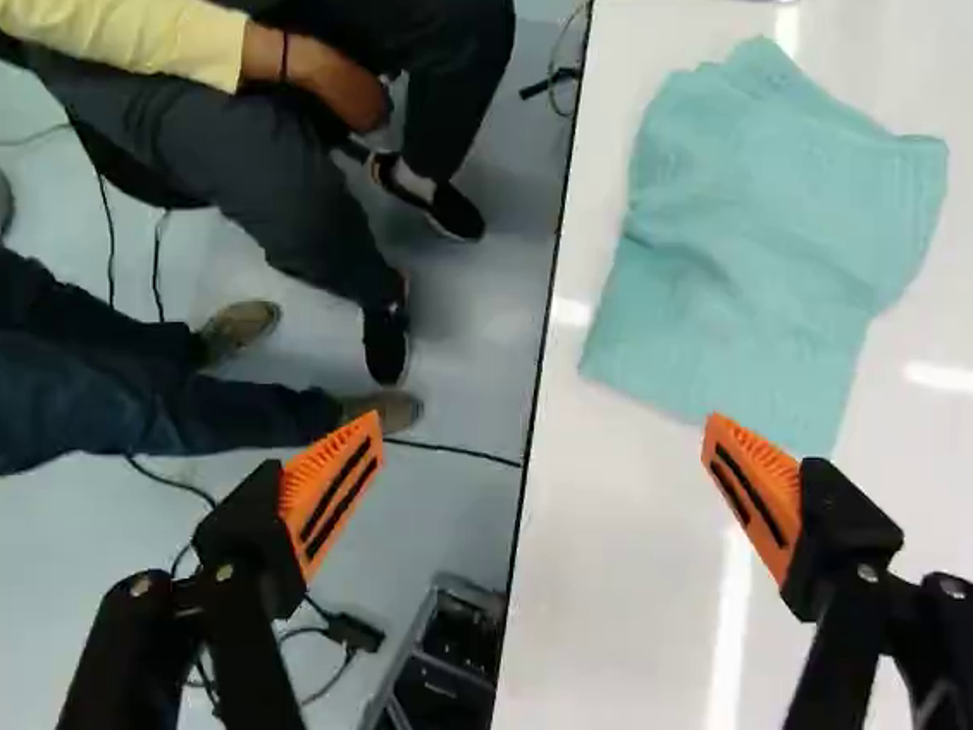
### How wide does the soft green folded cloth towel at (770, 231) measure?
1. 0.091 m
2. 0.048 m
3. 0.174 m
3

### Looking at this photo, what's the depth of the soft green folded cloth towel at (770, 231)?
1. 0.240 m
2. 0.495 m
1

